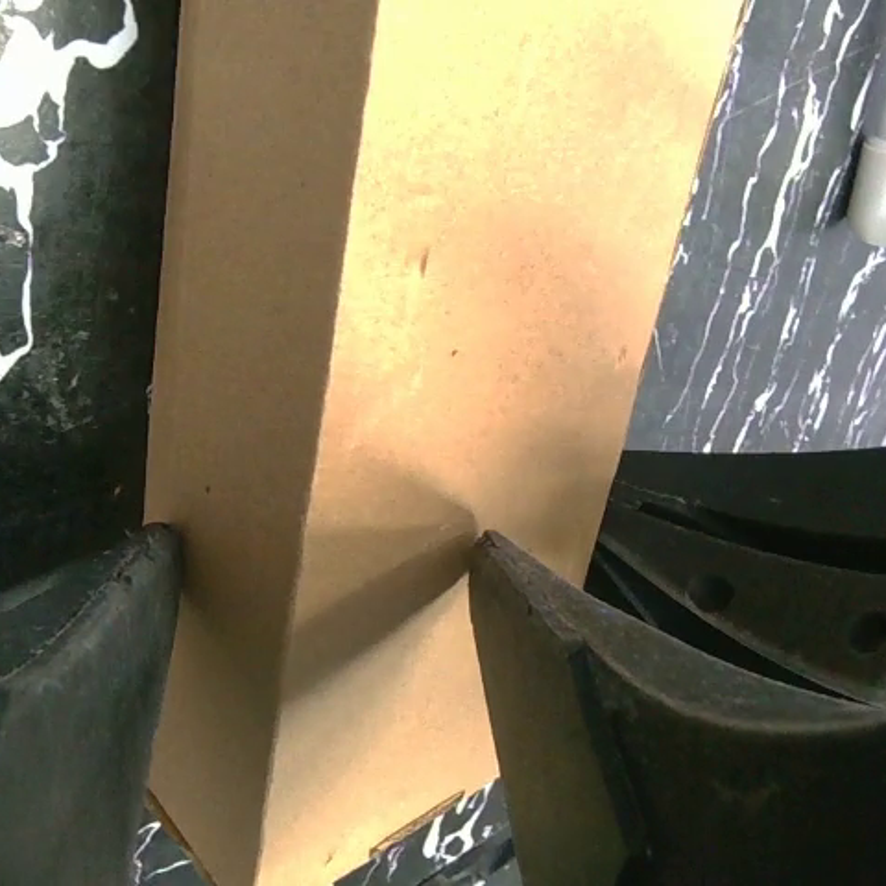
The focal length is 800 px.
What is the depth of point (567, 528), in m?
0.168
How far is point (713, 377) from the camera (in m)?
0.343
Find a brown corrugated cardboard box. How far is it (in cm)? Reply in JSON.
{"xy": [438, 148], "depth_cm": 10.6}
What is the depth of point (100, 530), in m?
0.154
